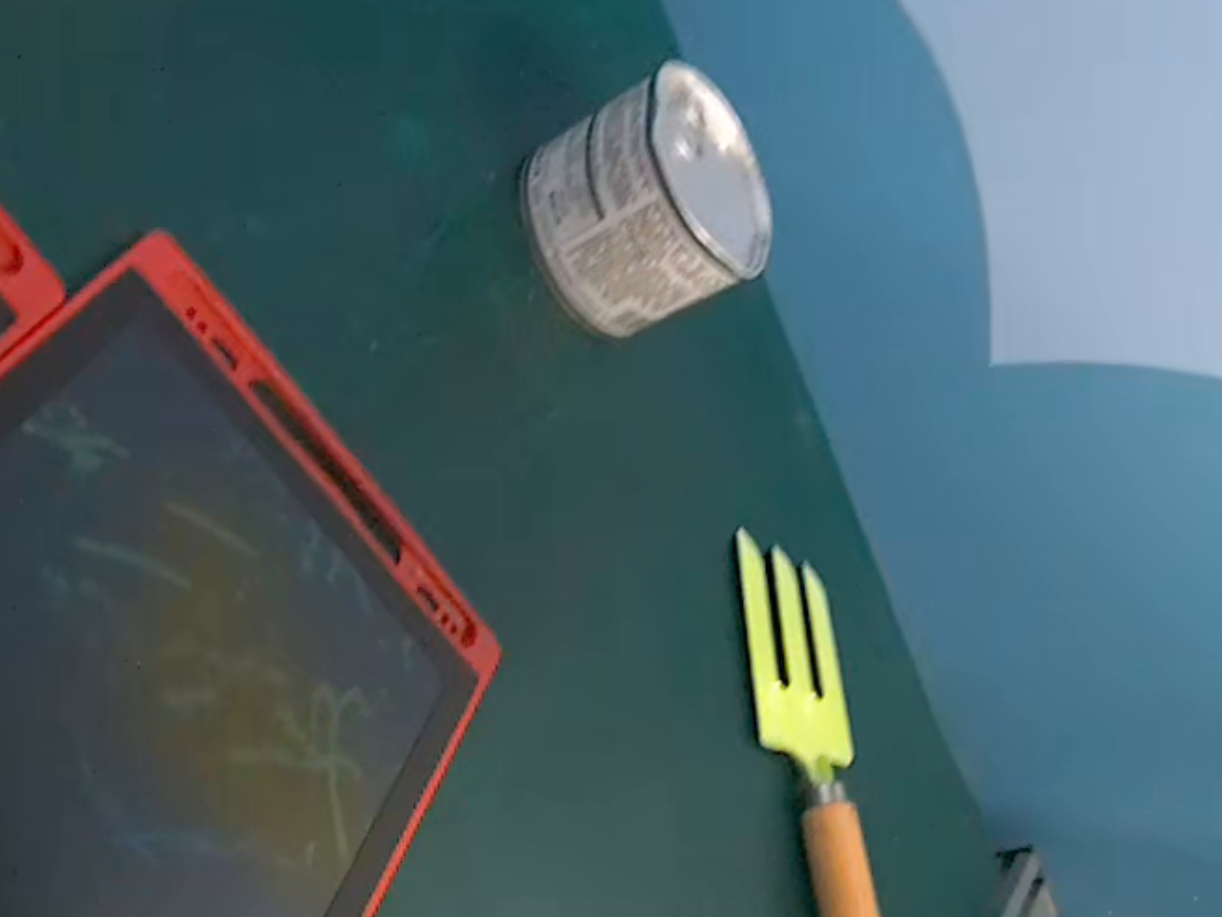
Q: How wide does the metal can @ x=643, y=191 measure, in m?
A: roughly 0.086 meters
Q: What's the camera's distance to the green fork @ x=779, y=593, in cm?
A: Close to 51.3 centimeters.
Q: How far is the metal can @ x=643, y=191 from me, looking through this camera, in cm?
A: About 41.5 centimeters from the camera.
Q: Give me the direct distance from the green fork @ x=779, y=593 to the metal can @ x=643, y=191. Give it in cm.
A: 16.8 centimeters or so.
